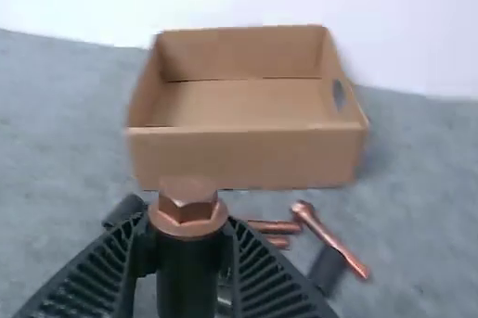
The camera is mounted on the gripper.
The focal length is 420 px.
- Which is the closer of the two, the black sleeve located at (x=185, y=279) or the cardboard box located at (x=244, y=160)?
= black sleeve
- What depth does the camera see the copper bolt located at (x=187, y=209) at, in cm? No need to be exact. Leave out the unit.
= 11
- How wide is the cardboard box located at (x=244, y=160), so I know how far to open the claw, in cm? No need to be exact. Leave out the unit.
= 20
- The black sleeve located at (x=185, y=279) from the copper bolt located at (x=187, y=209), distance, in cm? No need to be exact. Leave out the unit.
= 2
